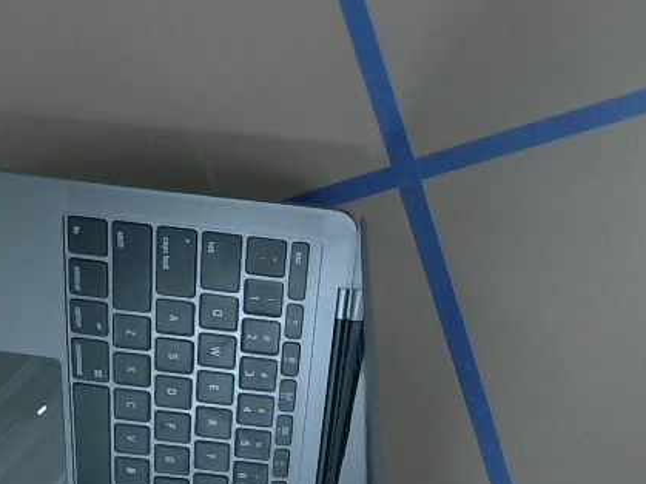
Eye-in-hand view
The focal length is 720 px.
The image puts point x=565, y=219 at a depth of 305 mm.
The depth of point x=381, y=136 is 299 mm.
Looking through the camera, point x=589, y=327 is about 322 mm away.
